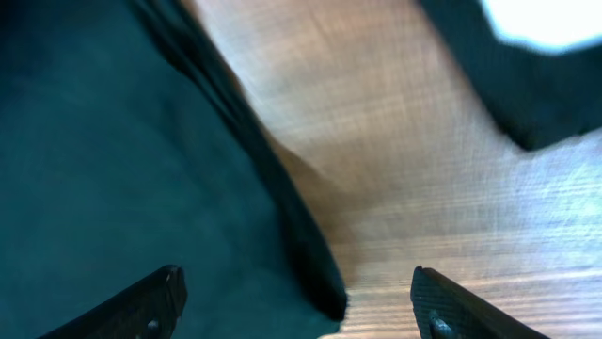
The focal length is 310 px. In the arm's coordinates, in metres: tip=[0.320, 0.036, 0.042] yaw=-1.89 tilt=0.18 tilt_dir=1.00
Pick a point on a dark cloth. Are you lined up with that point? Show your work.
Dark cloth: at (145, 182)
Spot straight below the gripper: (319, 197)
Gap right in the image: about -0.097 m
Gap up in the image: about -0.003 m
Image right, in the arm's axes = (cos(yaw), sin(yaw)) = (cos(-1.89), sin(-1.89)) = (-0.314, -0.949)
Image up, in the arm's axes = (-sin(yaw), cos(yaw)) = (0.949, -0.314)
Move = gap right * image right + gap up * image up = -0.097 * (-0.314, -0.949) + (-0.003) * (0.949, -0.314) = (0.028, 0.093) m
Goal = tip + move = (0.320, 0.036) + (0.028, 0.093) = (0.348, 0.129) m
Length of the move = sqrt(0.028^2 + 0.093^2) = 0.097 m
Lined up (within 0.02 m)? 0.097 >= 0.02, so no
